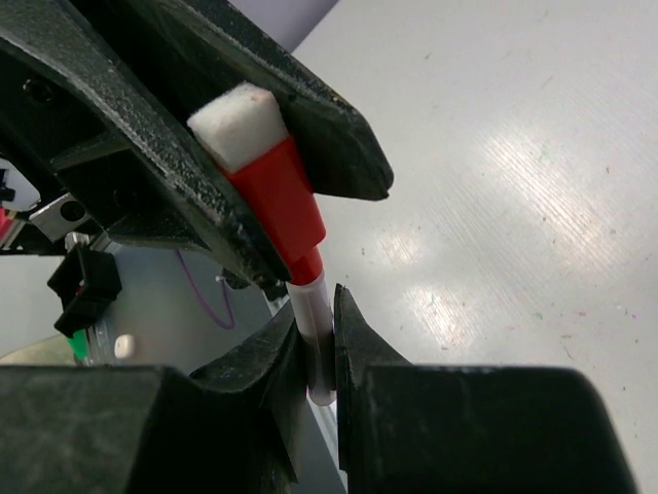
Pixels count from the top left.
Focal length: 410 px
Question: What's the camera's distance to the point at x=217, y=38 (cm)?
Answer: Approx. 6.5 centimeters

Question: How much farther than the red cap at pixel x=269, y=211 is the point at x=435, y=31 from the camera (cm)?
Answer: Approx. 48.6 centimeters

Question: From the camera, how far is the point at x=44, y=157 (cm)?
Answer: Approx. 10.0 centimeters

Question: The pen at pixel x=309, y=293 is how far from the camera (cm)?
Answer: Approx. 9.3 centimeters

